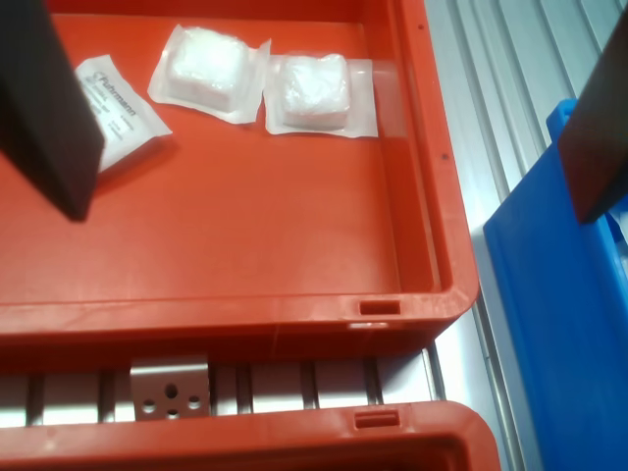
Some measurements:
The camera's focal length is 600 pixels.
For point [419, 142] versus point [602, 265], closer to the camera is point [602, 265].
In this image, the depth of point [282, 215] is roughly 41.4 cm.
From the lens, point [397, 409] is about 28.8 cm away.
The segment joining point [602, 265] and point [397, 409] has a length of 12.2 cm.
